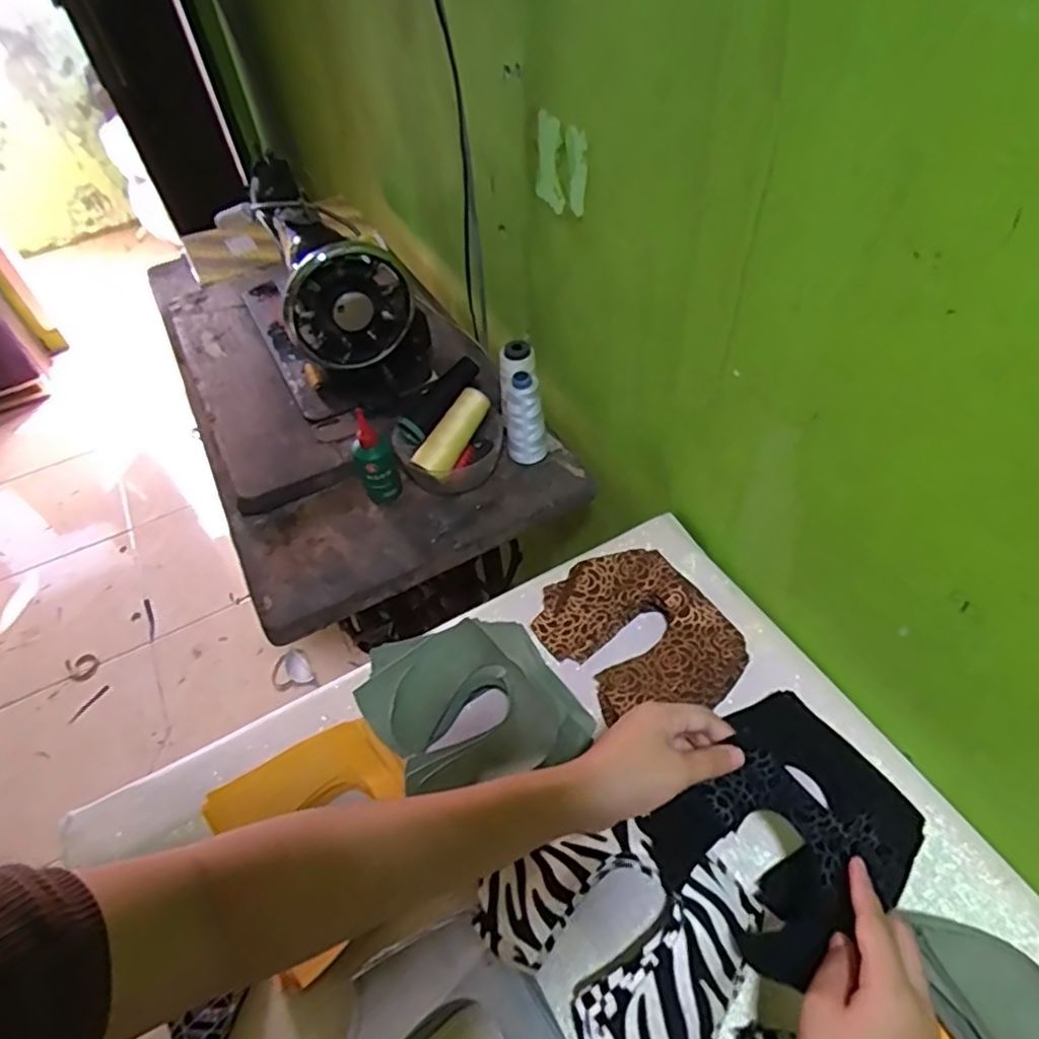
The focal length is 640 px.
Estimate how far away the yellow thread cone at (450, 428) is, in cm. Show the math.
Opposite edges: (485, 395), (424, 472)
Actual size ≈ 11.1 cm
Apparent size = √((485 − 424)² + (472 − 395)²) = 98 px
Depth = focal length × actual size / apparent size = 640 × 11.1 / 98 = 72.5 cm
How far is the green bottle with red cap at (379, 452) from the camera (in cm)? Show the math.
Opposite edges: (356, 410), (391, 503)
Actual size ≈ 11.1 cm
Apparent size = √((391 − 356)² + (503 − 410)²) = 99 px
Depth = focal length × actual size / apparent size = 640 × 11.1 / 99 = 71.8 cm
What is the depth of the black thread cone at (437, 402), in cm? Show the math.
Opposite edges: (473, 361), (400, 442)
Actual size ≈ 12.3 cm
Apparent size = √((473 − 400)² + (442 − 361)²) = 109 px
Depth = focal length × actual size / apparent size = 640 × 12.3 / 109 = 72.2 cm
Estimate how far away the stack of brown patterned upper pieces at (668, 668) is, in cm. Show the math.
Opposite edges: (591, 558), (714, 707)
Actual size ≈ 17.4 cm
Apparent size = √((714 − 591)² + (707 − 558)²) = 193 px
Depth = focal length × actual size / apparent size = 640 × 17.4 / 193 = 57.7 cm
